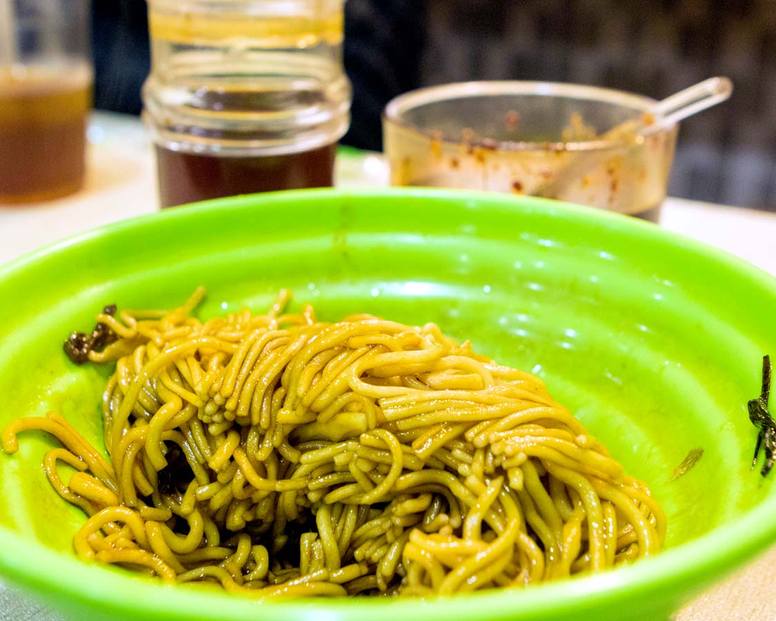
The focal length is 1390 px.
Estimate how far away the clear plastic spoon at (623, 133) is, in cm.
44.4
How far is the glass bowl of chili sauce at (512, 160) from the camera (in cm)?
44.1
